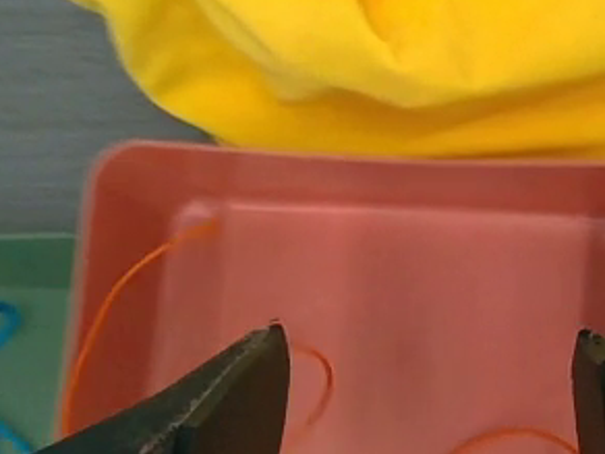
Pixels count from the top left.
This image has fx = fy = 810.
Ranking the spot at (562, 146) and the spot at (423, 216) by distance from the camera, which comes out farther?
The farther one is the spot at (423, 216).

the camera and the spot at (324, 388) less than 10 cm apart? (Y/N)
N

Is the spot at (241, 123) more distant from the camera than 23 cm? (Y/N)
Y

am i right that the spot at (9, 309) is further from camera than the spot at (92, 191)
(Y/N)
Y

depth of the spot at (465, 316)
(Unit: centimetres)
Roughly 28.6 cm from the viewpoint.

